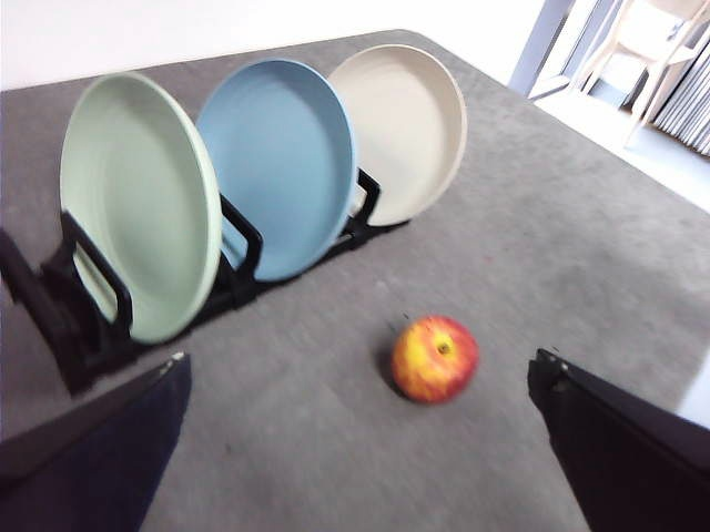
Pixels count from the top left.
Which side would I find the plate @ x=139, y=188 on relative to my fingers, left or right?
A) left
B) right

A)

In this picture, how far from the camera is the apple?
A) 1280mm
B) 239mm
C) 418mm
D) 731mm

C)

How long is a straight line from the fingertips to the rack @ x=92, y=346?
A) 748mm
B) 350mm
C) 164mm

B)

Please report the left/right offset of the apple from the gripper.
A) right: 60mm
B) left: 60mm

A)

how far do the fingers have to go forward to get to the plate @ x=139, y=188
A) 300mm
B) 146mm

A)

